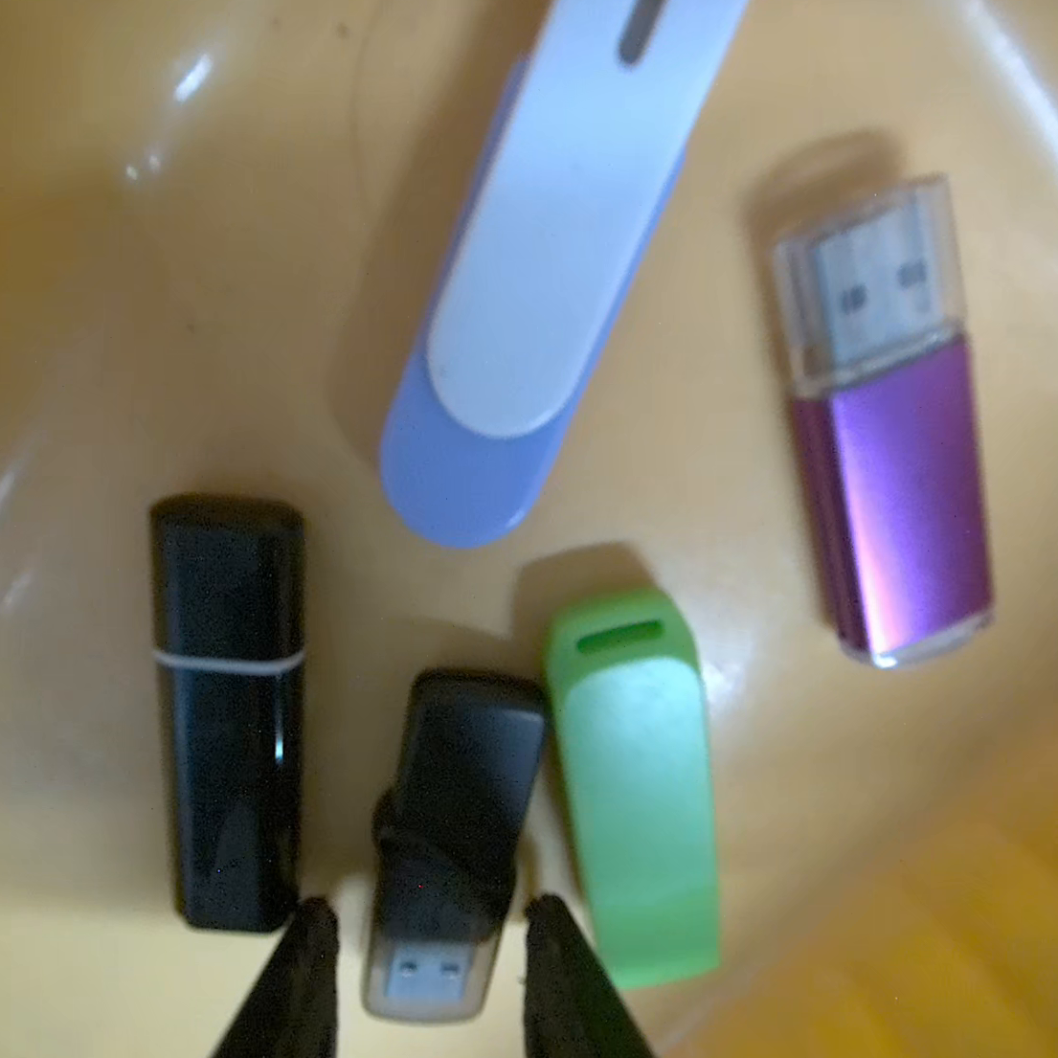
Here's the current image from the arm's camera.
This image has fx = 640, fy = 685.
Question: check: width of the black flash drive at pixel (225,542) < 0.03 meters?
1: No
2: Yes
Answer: 2

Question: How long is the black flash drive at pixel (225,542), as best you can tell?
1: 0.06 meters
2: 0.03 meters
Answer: 1

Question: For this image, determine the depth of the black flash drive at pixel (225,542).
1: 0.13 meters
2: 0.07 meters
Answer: 2

